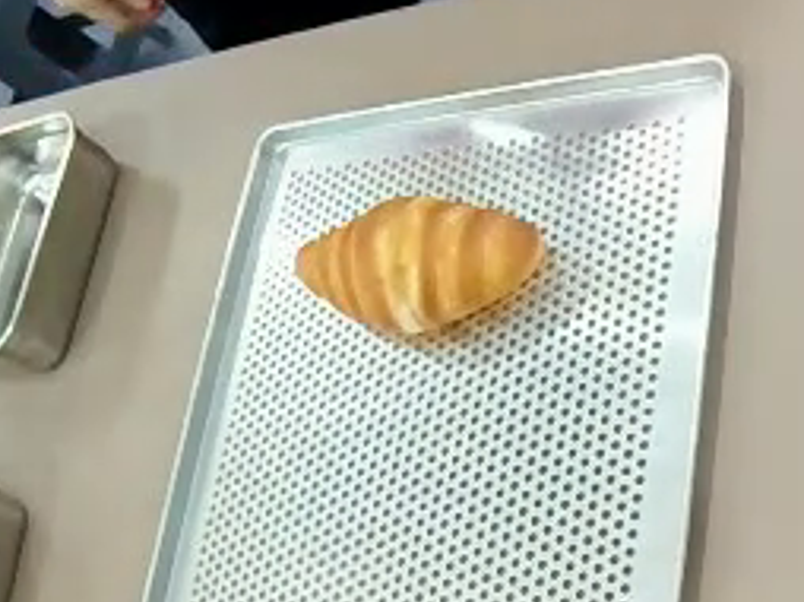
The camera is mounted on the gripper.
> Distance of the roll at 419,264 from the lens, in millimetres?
About 562 mm.
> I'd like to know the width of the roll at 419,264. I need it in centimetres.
About 7.2 cm.
